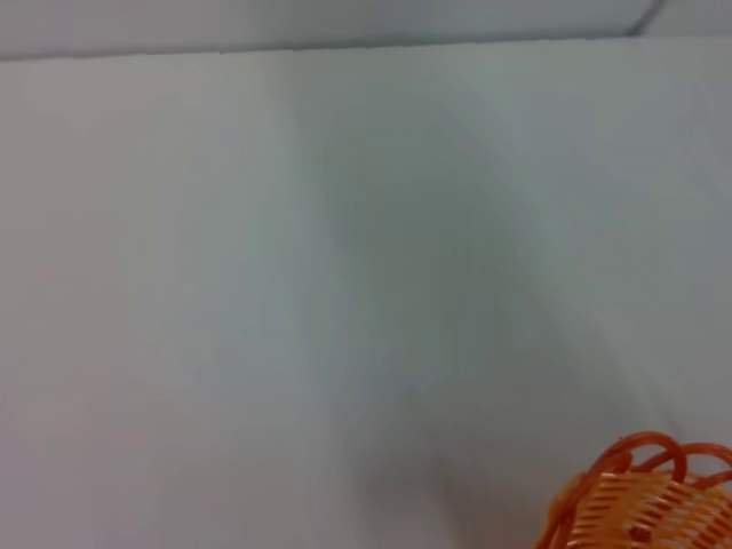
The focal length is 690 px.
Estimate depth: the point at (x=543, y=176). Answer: 37.0cm
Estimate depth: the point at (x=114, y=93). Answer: 30.6cm
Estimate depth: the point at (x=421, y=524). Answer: 26.4cm
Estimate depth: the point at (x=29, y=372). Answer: 24.3cm
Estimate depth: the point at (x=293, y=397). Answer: 27.0cm
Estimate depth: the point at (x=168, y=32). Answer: 31.6cm
